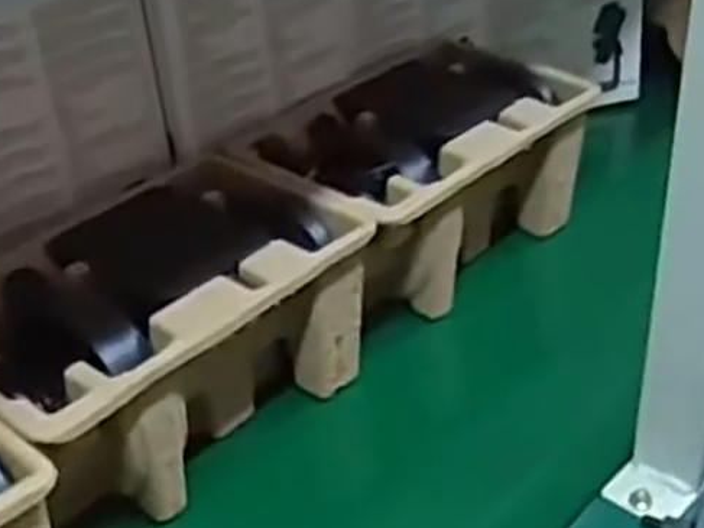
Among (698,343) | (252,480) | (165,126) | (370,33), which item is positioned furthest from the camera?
(370,33)

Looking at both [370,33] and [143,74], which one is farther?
[370,33]

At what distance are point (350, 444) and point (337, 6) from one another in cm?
29.5

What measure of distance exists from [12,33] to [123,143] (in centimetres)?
10.3

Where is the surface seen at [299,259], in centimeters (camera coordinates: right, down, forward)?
(-2.7, -0.2, 57.0)

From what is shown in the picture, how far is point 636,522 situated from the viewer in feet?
1.738

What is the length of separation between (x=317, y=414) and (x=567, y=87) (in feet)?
0.960

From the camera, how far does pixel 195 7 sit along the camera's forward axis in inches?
25.19

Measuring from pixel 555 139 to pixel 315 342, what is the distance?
238mm

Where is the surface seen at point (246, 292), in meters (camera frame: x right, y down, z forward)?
(-0.053, 0.015, 0.542)

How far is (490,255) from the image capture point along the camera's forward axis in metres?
0.784

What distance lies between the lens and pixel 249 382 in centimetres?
61.2

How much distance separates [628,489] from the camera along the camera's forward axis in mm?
550

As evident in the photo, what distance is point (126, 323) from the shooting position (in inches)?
21.06

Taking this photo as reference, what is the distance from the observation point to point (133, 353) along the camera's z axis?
0.532 meters

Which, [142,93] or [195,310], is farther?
[142,93]

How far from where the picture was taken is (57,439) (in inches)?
18.69

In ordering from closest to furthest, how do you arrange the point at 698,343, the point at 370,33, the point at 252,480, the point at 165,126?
1. the point at 698,343
2. the point at 252,480
3. the point at 165,126
4. the point at 370,33

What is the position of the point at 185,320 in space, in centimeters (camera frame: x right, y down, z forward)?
(-8.1, 2.8, 52.8)

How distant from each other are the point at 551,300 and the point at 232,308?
34.3cm

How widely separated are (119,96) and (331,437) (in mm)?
239

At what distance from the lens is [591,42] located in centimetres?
90.0

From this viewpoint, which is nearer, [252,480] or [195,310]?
[195,310]
